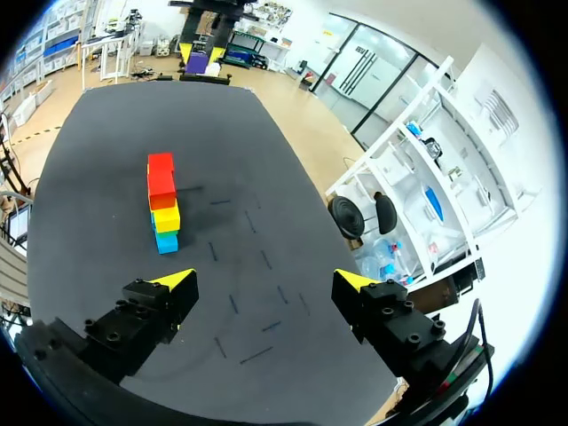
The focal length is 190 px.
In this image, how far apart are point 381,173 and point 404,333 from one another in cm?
147.5

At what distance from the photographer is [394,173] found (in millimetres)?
1162

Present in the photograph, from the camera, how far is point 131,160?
0.289m

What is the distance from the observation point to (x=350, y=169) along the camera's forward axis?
1483 mm

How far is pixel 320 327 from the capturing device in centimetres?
28.1

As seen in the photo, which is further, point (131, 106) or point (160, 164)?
point (131, 106)

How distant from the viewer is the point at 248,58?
2708 millimetres

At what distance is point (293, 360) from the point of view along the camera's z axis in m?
0.228

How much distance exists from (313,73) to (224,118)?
3.582 meters

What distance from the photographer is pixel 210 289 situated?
0.247 metres

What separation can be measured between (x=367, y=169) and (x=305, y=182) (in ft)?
4.206

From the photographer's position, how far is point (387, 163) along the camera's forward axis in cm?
119.1

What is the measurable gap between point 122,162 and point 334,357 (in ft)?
1.813

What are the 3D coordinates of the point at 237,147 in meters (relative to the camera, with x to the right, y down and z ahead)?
(-0.084, -0.143, 0.435)

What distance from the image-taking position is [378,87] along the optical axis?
218.4 cm

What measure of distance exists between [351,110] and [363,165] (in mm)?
2044

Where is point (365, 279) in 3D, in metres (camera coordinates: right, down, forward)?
(0.052, 0.041, 0.091)

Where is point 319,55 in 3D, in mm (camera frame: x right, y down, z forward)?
(902, -2910, 2647)

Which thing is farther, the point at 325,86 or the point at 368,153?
the point at 325,86

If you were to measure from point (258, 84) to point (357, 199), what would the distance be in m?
2.306

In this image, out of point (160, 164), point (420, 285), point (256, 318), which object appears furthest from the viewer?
point (420, 285)

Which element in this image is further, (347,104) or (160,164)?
(347,104)

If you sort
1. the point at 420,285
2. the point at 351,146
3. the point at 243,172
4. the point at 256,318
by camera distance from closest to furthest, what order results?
the point at 256,318, the point at 243,172, the point at 420,285, the point at 351,146
